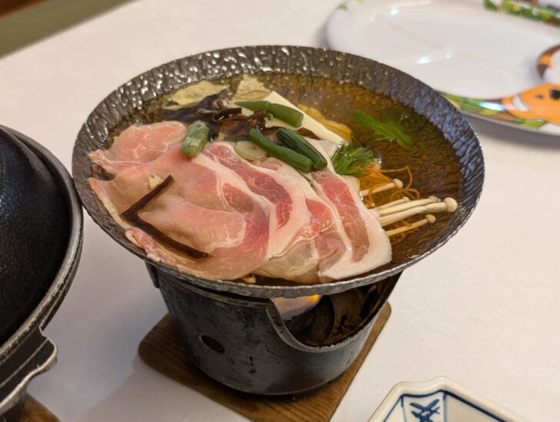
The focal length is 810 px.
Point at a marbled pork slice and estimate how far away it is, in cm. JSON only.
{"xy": [194, 214], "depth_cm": 37.1}
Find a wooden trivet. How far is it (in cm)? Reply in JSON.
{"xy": [242, 403], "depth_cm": 41.8}
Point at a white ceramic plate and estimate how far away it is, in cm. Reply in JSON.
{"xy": [440, 404], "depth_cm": 37.8}
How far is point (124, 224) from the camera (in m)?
0.364
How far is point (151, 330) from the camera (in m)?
0.442
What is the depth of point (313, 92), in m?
0.465
